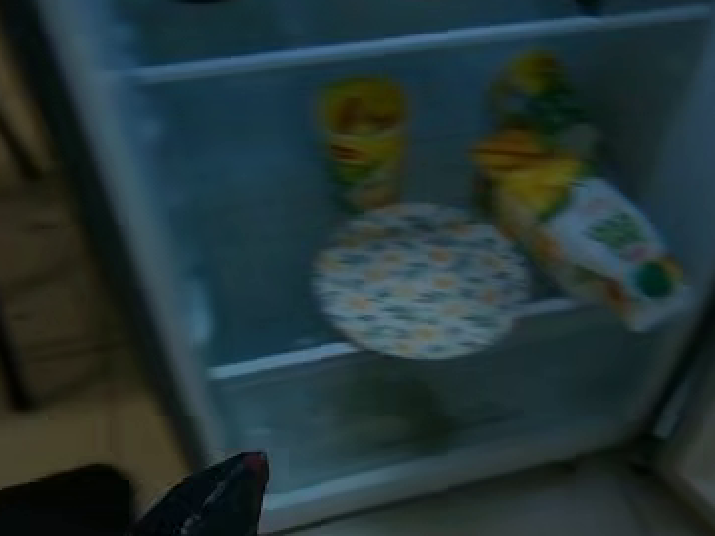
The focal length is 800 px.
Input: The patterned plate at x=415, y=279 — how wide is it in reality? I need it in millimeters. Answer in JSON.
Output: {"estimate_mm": 153}
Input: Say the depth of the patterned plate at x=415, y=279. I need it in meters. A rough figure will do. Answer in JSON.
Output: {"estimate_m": 0.57}
